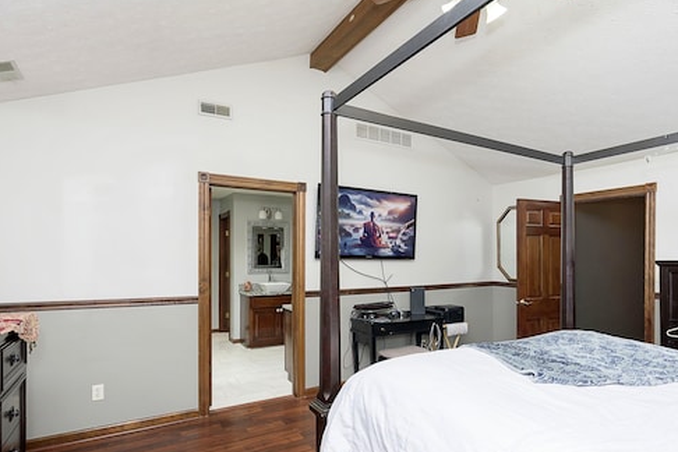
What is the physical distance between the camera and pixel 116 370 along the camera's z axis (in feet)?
10.4

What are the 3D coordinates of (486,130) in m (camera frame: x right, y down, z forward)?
(1.51, -0.97, 4.27)

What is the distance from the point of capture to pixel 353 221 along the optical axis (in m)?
4.24

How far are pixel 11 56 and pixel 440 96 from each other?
3226 millimetres

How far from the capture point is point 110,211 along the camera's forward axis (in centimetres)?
322

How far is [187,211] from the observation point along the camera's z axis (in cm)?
347

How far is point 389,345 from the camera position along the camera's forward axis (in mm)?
4465

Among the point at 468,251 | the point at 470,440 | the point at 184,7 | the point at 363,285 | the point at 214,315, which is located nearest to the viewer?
the point at 470,440

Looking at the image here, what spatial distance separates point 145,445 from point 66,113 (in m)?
2.44

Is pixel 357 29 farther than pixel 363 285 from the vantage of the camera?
No

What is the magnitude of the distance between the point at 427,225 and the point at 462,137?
8.43 feet

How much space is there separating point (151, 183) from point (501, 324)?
421 cm

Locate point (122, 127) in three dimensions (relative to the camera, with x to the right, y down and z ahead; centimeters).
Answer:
(-165, -74, 329)

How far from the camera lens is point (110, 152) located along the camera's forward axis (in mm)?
3246

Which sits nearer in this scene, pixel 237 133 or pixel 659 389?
pixel 659 389

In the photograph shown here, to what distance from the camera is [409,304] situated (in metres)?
4.46

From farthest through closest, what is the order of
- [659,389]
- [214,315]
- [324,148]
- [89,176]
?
[214,315]
[89,176]
[324,148]
[659,389]

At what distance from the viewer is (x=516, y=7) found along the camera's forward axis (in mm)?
2770

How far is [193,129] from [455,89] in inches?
91.7

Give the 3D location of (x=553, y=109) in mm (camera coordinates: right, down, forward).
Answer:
(1877, -1013, 3636)

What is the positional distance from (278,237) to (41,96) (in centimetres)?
399

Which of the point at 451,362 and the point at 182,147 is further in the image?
the point at 182,147

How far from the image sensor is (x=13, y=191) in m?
2.96
